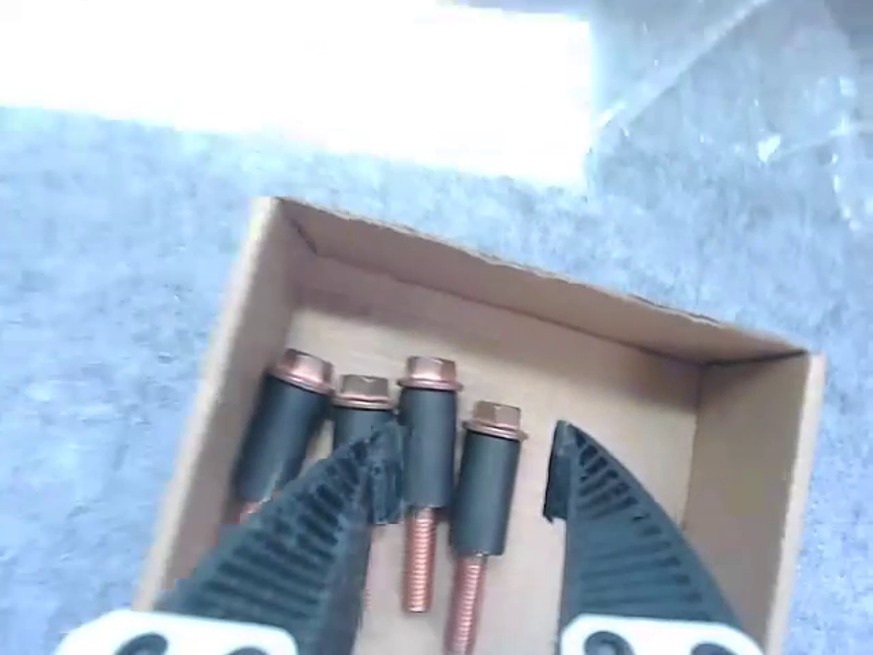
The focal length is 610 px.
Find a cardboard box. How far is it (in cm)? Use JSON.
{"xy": [704, 405], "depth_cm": 20.5}
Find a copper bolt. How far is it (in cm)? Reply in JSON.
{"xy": [423, 519], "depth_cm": 18.3}
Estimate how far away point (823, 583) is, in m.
0.21
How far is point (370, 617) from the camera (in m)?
0.19
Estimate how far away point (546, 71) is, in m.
0.22
